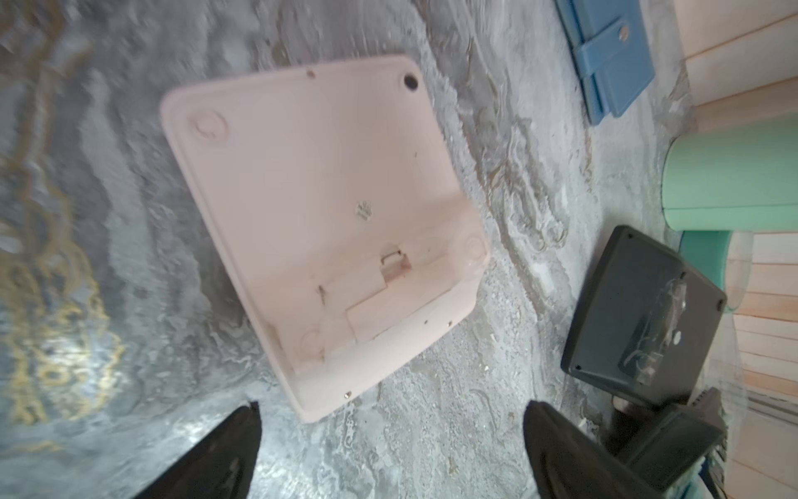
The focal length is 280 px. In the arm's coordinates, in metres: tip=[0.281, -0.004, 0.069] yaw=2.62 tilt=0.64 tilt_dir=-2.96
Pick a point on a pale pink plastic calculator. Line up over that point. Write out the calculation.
Pale pink plastic calculator: pixel (319, 207)
Spot straight below the gripper: (355, 372)
Gap right in the picture: about -0.013 m
Gap up in the picture: about 0.067 m
Picture right, in the arm's axes = (cos(yaw), sin(yaw)) = (cos(2.62), sin(2.62)) = (-0.867, 0.498)
Picture up, in the arm's axes = (-sin(yaw), cos(yaw)) = (-0.498, -0.867)
Move = gap right * picture right + gap up * picture up = -0.013 * (-0.867, 0.498) + 0.067 * (-0.498, -0.867) = (-0.022, -0.065) m
New position = tip + move = (0.281, -0.004) + (-0.022, -0.065) = (0.259, -0.069) m
Distance to move = sqrt((-0.022)^2 + (-0.065)^2) = 0.069 m
Lined up before the move (within 0.02 m)? 0.069 >= 0.02, so no
